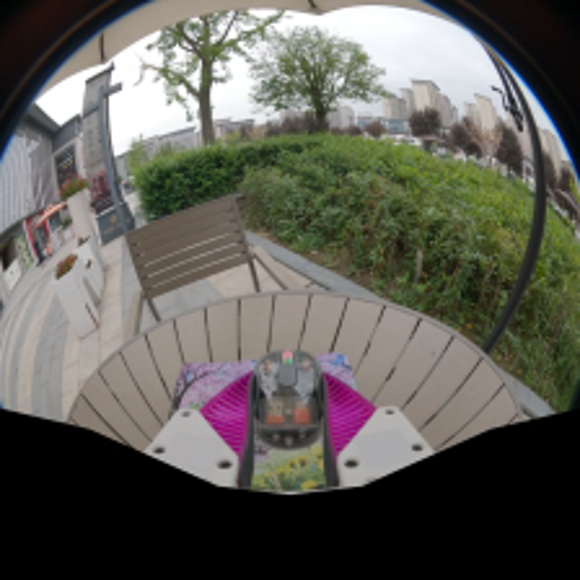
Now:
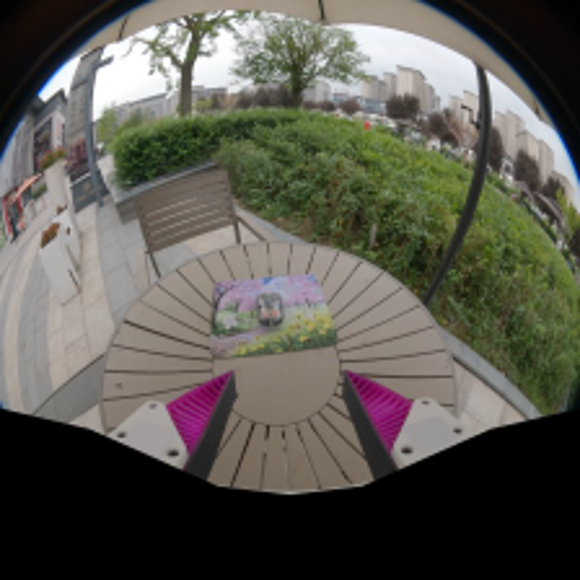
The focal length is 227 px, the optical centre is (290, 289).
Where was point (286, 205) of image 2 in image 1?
[319, 236]
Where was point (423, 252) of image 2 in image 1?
[475, 278]
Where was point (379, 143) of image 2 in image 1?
[411, 157]
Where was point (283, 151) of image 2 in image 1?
[311, 176]
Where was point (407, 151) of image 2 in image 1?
[440, 163]
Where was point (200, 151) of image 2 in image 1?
[226, 182]
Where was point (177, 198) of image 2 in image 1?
[175, 232]
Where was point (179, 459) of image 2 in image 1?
on the gripper
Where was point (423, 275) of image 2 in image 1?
[477, 306]
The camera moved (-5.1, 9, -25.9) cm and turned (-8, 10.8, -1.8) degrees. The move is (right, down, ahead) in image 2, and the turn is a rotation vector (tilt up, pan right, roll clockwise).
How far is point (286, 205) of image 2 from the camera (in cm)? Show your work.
Match in image 1: (319, 236)
Lens distortion: small
With the camera's turn undone = (319, 236) rotated by (8, -10.8, 1.8) degrees = (279, 202)
Shift in x = 279 - 286 = -7 px, too small to triangulate
Depth by eye ≈ 238.0 cm
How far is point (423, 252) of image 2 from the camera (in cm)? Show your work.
Match in image 1: (475, 278)
Lens distortion: too large to triangulate
Depth by eye ≈ 153.5 cm
